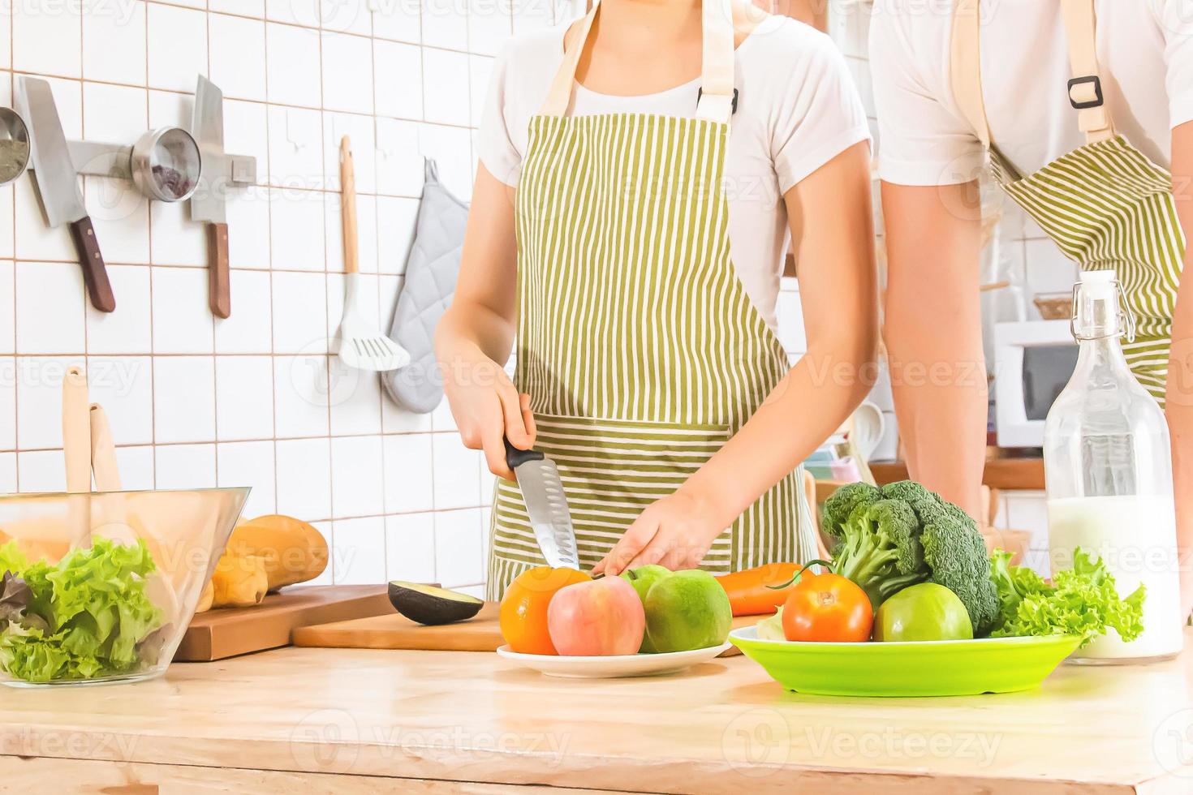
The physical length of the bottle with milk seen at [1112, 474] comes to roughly 1 foot.
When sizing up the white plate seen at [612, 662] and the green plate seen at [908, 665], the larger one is the green plate.
